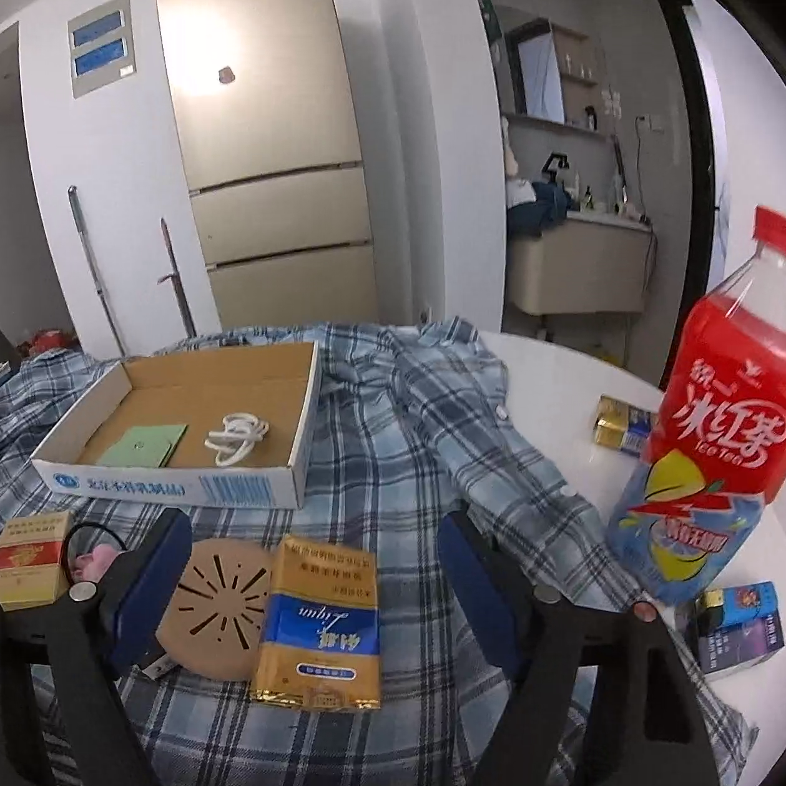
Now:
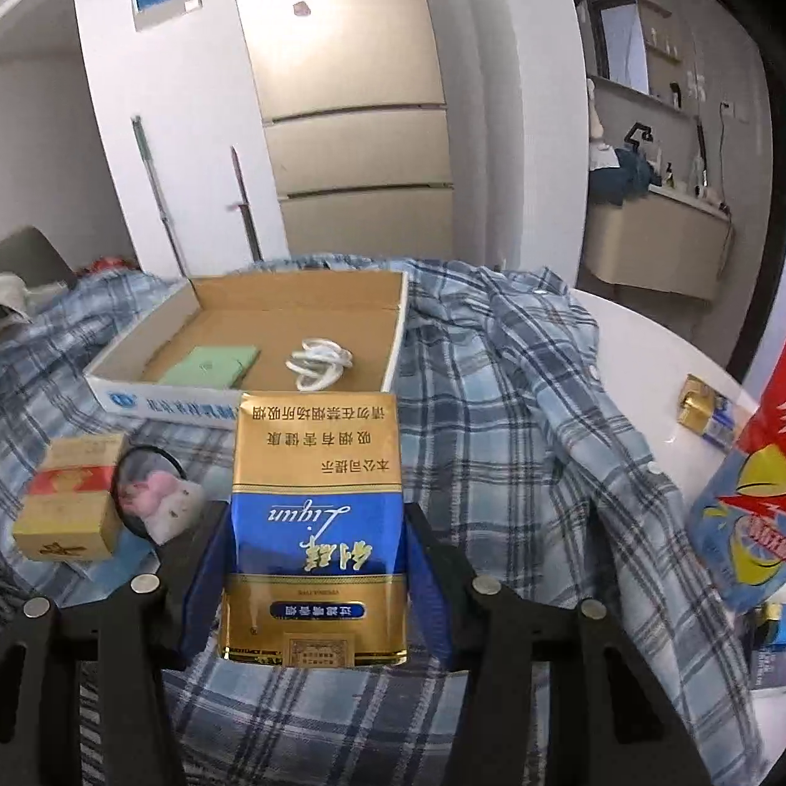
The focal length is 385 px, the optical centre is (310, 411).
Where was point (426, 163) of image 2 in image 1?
[346, 222]
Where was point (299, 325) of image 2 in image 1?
[222, 400]
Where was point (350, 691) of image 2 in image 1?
[286, 723]
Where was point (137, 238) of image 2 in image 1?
[74, 311]
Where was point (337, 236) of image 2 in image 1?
[264, 302]
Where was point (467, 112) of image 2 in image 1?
[386, 163]
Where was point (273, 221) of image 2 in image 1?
[202, 290]
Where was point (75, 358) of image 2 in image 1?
[20, 440]
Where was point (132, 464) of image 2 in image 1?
[79, 540]
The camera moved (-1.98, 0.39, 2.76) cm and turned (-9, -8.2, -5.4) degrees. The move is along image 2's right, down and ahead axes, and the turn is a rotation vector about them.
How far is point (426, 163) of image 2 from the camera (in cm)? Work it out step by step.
Match in image 1: (346, 222)
Lens distortion: too large to triangulate
Estimated depth ≈ 88.6 cm
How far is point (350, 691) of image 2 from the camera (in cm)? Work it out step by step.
Match in image 1: (286, 723)
Lens distortion: too large to triangulate
Estimated depth ≈ 13.2 cm
